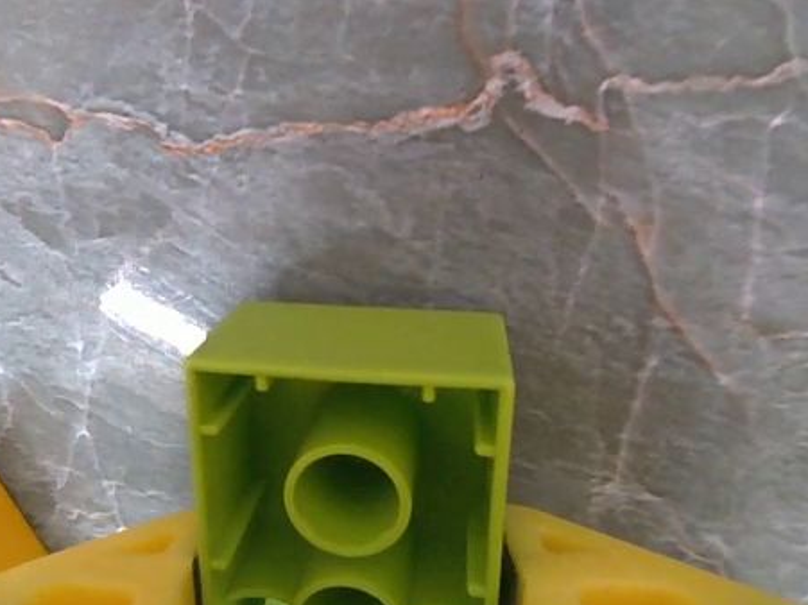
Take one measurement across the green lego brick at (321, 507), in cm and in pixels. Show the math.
True span ≈ 3.1 cm
Endpoints: (199, 507), (502, 507)
Apparent span = 502 − 199 = 303 px
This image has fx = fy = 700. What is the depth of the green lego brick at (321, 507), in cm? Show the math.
Distance = focal length × true span ÷ apparent span = 700 × 3.1 ÷ 303 = 7.2 cm
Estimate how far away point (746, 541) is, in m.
0.09
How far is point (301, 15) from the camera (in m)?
0.08
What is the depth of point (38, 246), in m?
0.09
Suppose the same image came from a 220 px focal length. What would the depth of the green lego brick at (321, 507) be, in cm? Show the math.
Distance = focal length × true span ÷ apparent span = 220 × 3.1 ÷ 303 = 2.3 cm
